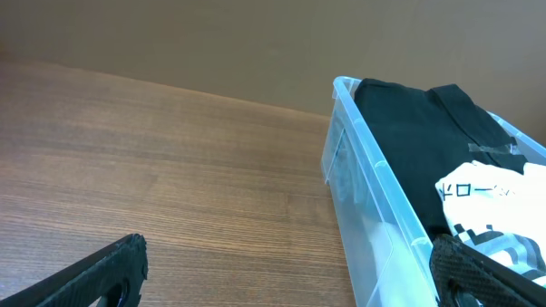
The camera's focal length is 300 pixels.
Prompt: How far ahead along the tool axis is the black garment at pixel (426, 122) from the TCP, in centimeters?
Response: 25.5 cm

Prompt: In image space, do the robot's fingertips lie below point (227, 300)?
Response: no

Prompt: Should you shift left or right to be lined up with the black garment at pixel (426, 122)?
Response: right

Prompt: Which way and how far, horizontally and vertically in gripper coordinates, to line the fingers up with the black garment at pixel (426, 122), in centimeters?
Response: 16.1 cm to the right / 5.8 cm down

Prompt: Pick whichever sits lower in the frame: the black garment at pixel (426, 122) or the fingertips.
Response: the fingertips

